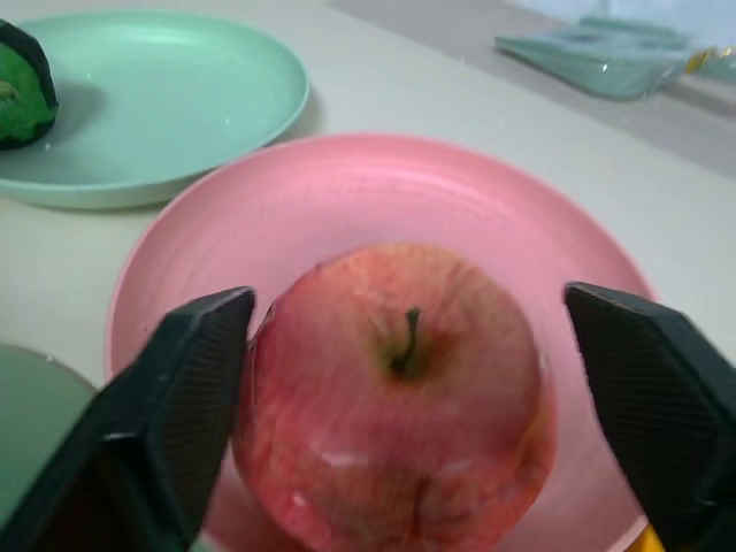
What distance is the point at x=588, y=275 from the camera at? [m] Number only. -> 0.193
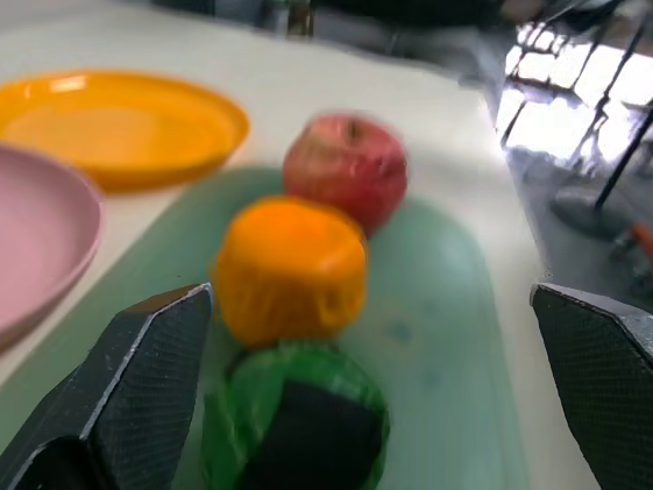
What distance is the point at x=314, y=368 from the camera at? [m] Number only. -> 0.142
